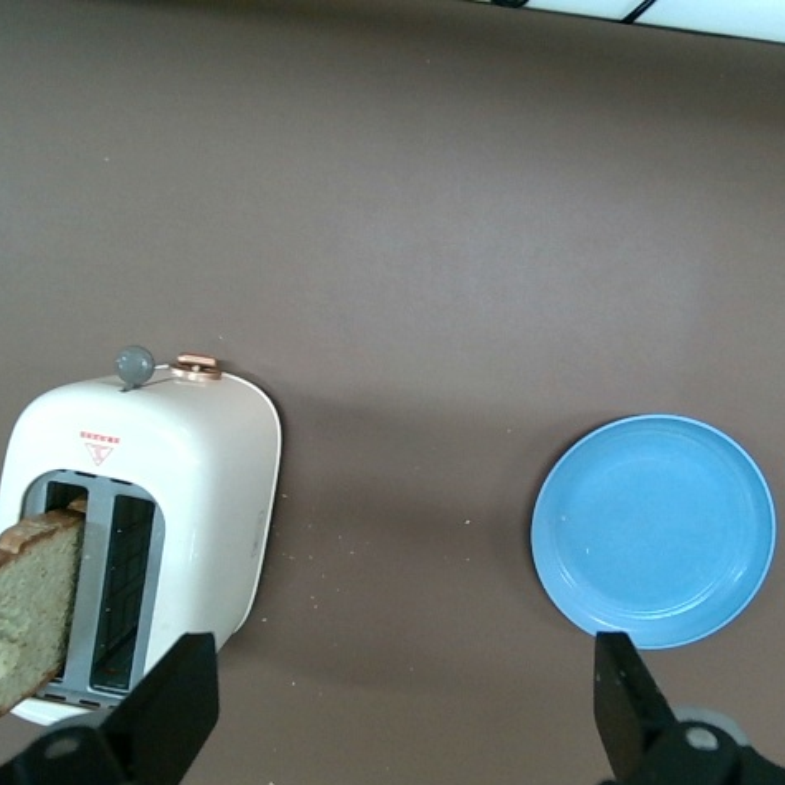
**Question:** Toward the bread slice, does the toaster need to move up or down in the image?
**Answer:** down

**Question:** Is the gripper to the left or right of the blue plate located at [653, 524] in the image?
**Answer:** left

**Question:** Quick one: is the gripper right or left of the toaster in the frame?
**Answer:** right

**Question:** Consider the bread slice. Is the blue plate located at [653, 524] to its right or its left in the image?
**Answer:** right

